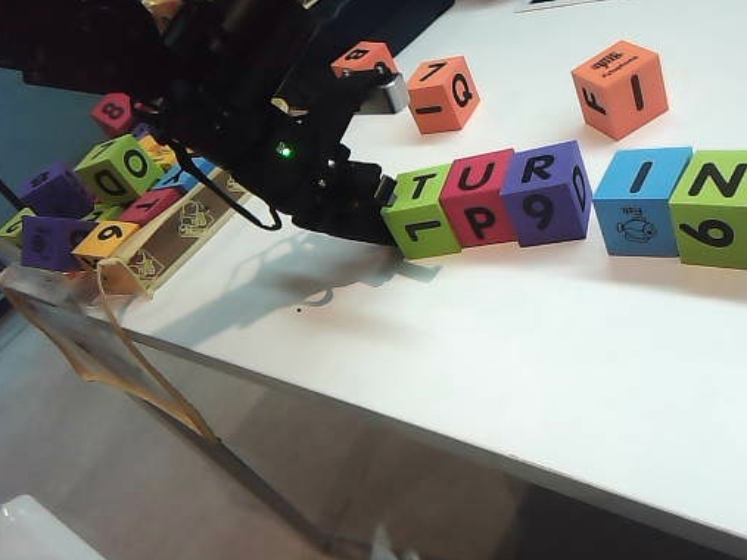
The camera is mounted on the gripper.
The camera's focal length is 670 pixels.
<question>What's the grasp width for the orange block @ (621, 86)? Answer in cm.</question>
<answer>To grasp the orange block @ (621, 86), the gripper must open about 7.4 cm.</answer>
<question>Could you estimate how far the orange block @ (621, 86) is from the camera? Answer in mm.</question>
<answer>The distance between the lens and the orange block @ (621, 86) is 525 mm.</answer>
